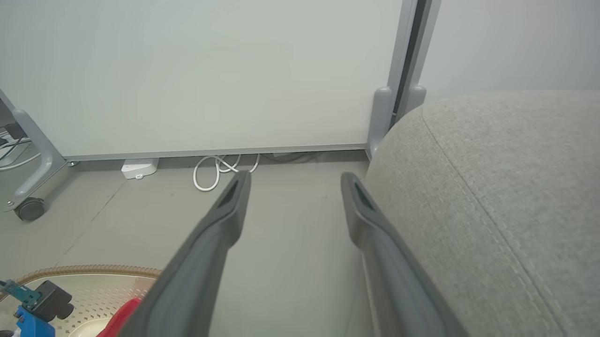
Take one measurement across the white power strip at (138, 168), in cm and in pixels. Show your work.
Actual size ≈ 10.0 cm
Edge pixels: (121, 169), (156, 168)
Apparent size = √((156 - 121)² + (169 - 168)²) = 35 px
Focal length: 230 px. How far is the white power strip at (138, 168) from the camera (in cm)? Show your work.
Depth = focal length · actual size / apparent size = 230 · 10.0 / 35 = 65.7 cm
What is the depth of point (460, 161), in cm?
17.9
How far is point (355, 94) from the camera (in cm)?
53.9
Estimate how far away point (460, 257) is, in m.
0.14
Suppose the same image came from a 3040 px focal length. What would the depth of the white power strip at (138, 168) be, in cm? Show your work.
Depth = focal length · actual size / apparent size = 3040 · 10.0 / 35 = 868.6 cm
